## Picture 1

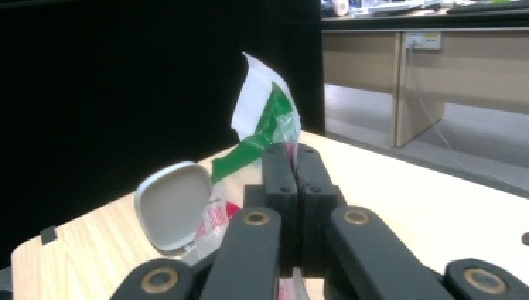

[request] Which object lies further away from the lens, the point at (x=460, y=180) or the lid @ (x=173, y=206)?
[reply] point at (x=460, y=180)
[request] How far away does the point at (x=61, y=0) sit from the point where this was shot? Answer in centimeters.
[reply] 94.1
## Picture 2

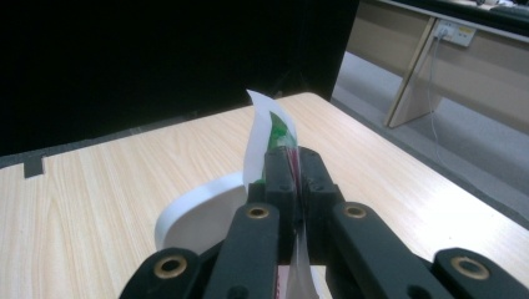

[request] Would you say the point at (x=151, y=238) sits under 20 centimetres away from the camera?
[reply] No.
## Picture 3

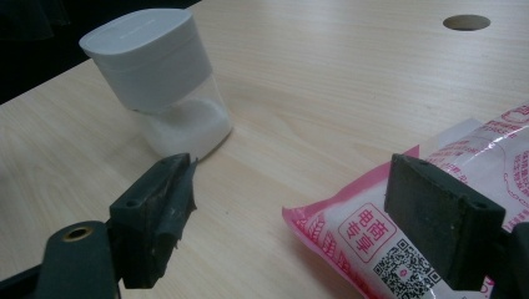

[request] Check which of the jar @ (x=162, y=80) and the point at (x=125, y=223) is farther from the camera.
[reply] jar @ (x=162, y=80)
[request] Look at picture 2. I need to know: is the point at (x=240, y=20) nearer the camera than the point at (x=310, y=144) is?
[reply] No.
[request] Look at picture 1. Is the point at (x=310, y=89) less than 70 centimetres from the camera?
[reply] No.
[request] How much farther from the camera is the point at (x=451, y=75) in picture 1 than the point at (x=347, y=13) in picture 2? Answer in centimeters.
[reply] 31.9
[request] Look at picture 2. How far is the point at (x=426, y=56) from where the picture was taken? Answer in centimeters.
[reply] 150.8
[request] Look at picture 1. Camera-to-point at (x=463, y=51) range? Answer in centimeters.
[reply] 146.1
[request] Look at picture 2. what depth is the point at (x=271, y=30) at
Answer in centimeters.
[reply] 120.8
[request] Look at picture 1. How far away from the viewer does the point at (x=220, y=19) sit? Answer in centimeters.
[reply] 126.7
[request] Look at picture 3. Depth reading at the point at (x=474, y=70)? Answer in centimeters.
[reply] 27.5
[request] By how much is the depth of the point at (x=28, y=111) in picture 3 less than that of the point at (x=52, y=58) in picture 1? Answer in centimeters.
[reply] 56.2
